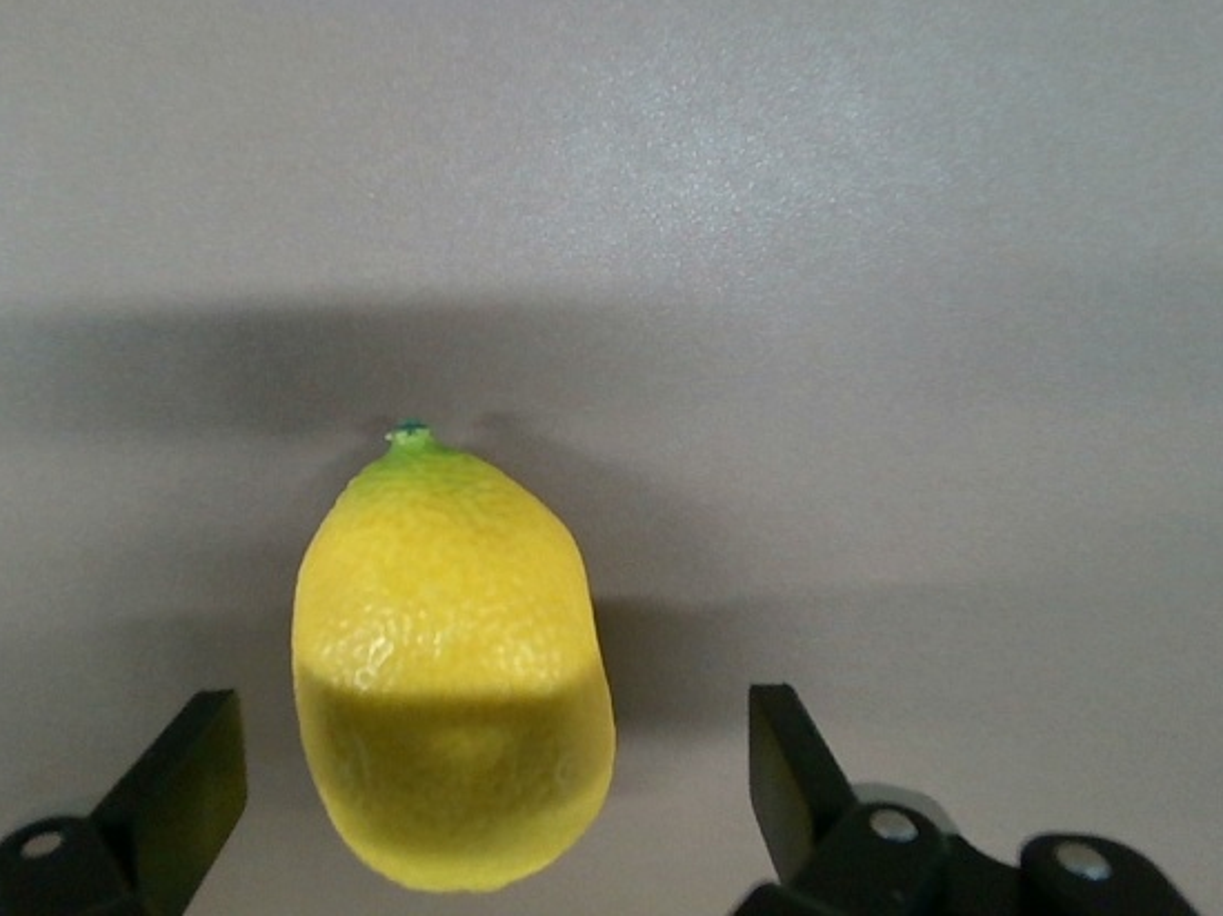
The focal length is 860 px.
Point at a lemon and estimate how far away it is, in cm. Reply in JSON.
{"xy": [448, 665], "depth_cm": 15.0}
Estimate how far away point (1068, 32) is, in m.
0.185
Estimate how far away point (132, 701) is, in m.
0.208
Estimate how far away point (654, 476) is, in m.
0.200
